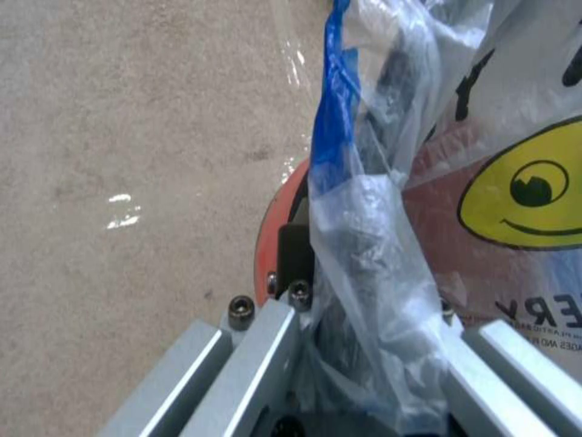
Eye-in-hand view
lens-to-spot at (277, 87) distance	55.6 centimeters
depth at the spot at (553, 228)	13.8 centimeters
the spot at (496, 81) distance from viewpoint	12.0 centimeters
